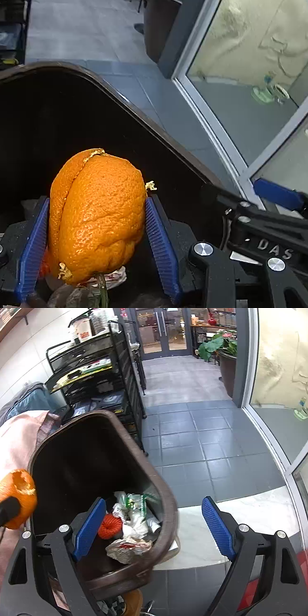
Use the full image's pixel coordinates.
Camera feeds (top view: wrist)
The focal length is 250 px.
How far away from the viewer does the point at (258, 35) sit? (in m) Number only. 1.60
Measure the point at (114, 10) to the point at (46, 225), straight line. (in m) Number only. 3.07
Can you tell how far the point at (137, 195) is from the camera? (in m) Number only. 0.11
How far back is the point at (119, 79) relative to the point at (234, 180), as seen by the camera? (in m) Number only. 0.22
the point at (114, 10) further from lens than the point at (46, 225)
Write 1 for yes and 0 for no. 1
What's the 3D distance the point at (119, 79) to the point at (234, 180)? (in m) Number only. 0.89
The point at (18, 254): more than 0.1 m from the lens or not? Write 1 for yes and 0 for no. 0
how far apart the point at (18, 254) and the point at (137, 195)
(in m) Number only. 0.06
